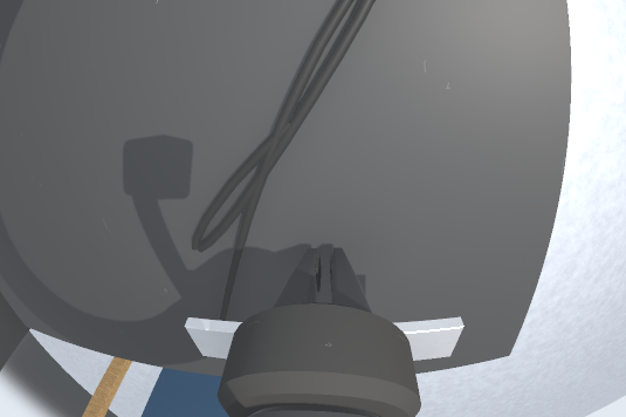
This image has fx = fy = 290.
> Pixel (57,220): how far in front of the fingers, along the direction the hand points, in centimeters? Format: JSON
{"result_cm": 2.0}
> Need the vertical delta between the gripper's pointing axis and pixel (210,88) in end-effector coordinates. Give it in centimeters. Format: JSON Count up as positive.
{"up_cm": 9.6}
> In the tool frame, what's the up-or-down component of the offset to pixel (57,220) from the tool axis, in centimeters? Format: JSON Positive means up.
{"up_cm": 1.2}
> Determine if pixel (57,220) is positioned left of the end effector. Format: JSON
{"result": true}
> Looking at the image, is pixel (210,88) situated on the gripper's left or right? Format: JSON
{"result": "left"}
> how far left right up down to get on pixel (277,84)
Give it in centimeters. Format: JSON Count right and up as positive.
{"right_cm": -2.1, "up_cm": 9.4}
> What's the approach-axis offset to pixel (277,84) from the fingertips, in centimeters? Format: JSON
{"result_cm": 1.2}
